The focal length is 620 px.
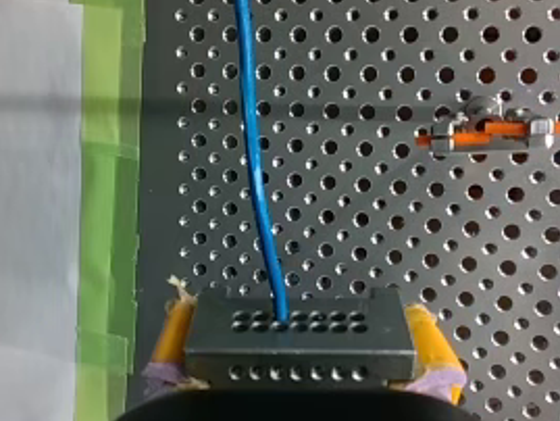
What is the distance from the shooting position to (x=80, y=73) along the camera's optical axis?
1.284ft

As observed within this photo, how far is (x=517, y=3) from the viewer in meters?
0.312

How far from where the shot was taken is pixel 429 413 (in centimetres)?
8.4

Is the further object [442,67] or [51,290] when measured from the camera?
[51,290]

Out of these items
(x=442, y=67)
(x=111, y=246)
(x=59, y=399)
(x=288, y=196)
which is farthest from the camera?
(x=59, y=399)

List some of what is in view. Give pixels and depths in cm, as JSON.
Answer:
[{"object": "orange clip", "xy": [494, 130], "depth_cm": 17.3}]

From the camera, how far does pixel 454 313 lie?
34.8 cm

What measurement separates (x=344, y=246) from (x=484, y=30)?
136 mm

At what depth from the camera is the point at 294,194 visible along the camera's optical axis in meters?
0.363

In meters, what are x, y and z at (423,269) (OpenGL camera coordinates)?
(0.080, -0.033, -0.348)

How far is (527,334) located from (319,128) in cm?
16.1

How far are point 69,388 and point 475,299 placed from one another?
0.282 meters

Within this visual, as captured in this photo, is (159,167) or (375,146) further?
(159,167)

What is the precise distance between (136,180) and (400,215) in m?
0.164

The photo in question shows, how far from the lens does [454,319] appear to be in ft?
1.142

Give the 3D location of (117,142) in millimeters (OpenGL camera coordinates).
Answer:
(-100, 42, -391)

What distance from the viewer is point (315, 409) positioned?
0.085 meters

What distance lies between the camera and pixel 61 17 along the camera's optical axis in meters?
0.390
